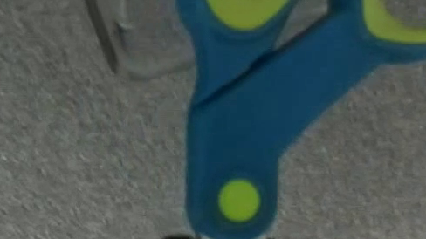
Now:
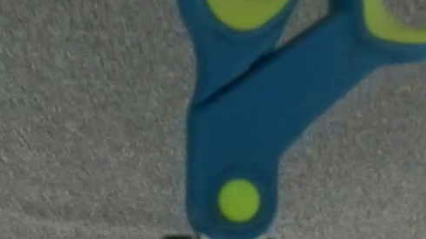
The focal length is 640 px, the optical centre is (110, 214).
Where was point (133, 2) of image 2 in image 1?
[150, 98]
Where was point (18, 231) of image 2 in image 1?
out of view
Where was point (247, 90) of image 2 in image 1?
moved
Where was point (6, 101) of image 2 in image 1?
[18, 208]
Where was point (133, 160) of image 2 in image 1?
out of view
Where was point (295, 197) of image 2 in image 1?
out of view
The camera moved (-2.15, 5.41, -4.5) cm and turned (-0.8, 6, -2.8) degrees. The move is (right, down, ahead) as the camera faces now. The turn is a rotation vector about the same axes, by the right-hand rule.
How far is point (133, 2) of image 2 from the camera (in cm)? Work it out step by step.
Match in image 1: (150, 98)
Lens distortion: small
Corrected for the turn = (150, 98) rotated by (0.8, -6, 2.8) degrees = (89, 89)
Shift in y = 89 - 2 = 87 px
Pixels from centre = 89 - 214 = -125 px
Depth = (focal length × move down - pixels from centre × move ahead) / shift = (640 × 5.41 - (-125) × (-4.5)) / 87 = (3462.4 - 562.5) / 87 = 2899.9 / 87 = 33.3 cm
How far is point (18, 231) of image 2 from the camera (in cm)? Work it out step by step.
Match in image 1: out of view, so can't triangulate
Depth by eye ≈ 44.9 cm
